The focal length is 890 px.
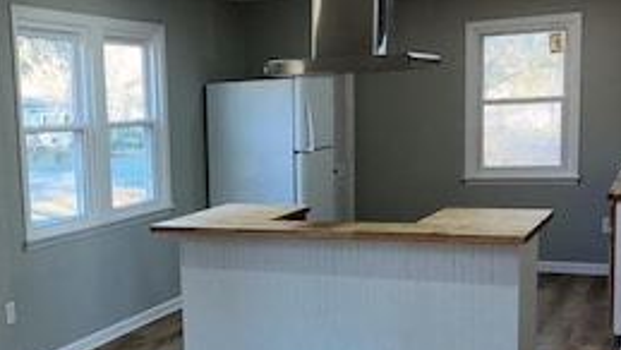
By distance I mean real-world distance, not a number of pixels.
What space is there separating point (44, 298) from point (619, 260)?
3.19 metres

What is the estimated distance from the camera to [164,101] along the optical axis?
6.16 metres

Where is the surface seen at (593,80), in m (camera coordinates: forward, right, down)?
(7.22, 2.04, -0.68)

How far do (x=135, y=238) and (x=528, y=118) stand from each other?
131 inches

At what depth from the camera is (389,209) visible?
25.4 feet

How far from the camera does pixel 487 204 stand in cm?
751

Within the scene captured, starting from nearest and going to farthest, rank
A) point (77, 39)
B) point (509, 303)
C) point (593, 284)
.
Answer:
point (509, 303)
point (77, 39)
point (593, 284)

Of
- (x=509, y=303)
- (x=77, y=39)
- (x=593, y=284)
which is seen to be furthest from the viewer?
(x=593, y=284)

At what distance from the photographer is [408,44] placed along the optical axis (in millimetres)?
7556

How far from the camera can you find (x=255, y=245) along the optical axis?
4.40m

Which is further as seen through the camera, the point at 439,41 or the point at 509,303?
the point at 439,41

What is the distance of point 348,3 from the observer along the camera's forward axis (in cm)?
436

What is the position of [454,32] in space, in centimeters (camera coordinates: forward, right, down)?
(745, 109, -111)

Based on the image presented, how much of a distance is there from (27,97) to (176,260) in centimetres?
197

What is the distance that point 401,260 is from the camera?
4.14 metres

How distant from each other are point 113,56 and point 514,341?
3120mm

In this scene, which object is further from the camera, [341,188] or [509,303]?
[341,188]

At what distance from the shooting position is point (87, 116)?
5288 mm

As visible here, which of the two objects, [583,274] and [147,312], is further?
[583,274]

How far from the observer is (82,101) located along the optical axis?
208 inches

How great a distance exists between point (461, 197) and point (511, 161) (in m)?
0.47

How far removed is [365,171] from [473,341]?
12.5 ft

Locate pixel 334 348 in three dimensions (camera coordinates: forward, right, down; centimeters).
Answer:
(432, 11, 84)
